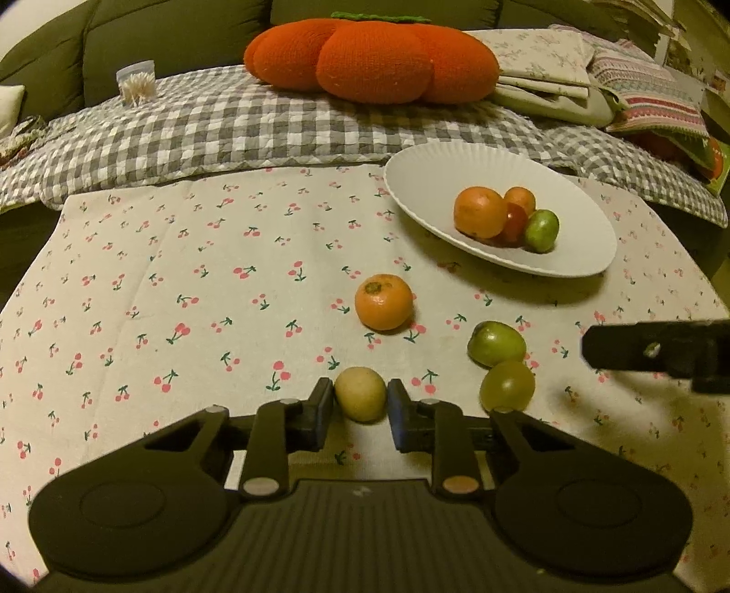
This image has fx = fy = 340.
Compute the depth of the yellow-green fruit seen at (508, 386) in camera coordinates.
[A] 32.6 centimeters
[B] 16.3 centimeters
B
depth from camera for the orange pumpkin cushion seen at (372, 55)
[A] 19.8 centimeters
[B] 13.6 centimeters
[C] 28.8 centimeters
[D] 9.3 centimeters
C
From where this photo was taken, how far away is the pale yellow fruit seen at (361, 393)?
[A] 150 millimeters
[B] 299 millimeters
A
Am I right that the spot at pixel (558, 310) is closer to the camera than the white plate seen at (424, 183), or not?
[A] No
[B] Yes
B
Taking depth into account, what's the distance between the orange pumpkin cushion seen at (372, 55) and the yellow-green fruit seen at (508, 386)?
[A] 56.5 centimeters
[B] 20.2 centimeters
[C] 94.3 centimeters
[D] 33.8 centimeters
D
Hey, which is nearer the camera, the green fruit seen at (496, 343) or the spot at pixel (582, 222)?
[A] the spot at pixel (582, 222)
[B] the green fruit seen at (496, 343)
B
